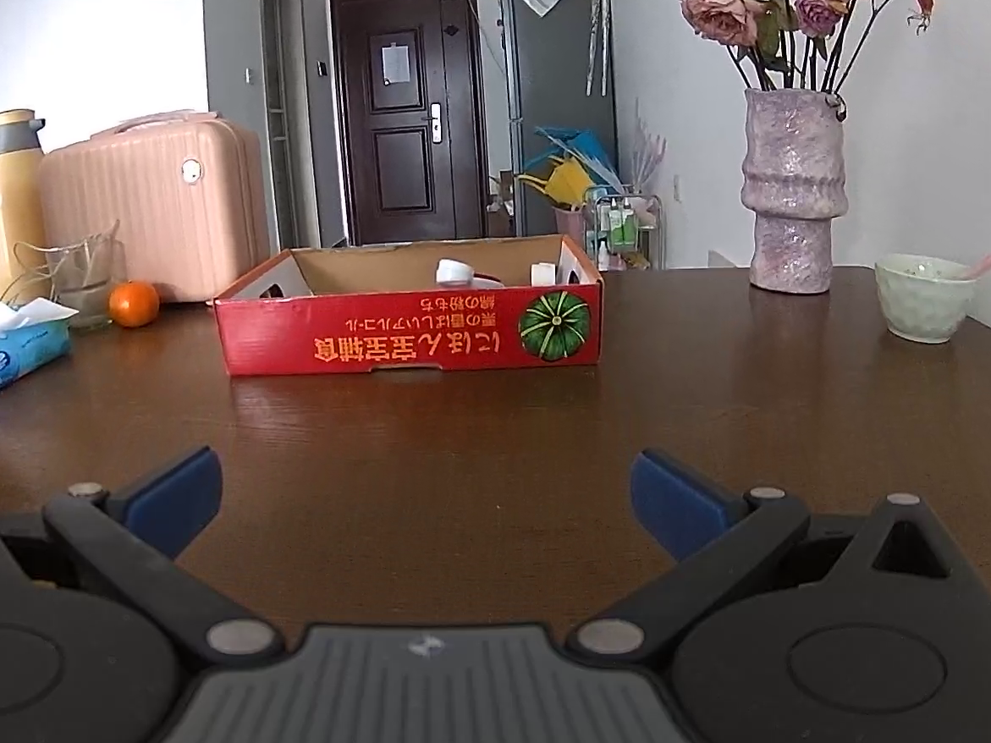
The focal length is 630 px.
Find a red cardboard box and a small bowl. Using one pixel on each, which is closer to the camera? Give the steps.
Red cardboard box: pixel (358, 309), depth: about 51.0 cm
Small bowl: pixel (922, 298), depth: about 45.4 cm
Depths: 45.4 < 51.0
Closer: small bowl
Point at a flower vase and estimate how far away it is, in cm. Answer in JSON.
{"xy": [795, 141], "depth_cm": 60.7}
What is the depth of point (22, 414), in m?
0.473
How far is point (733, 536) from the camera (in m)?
0.074
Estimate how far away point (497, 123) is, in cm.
483.4
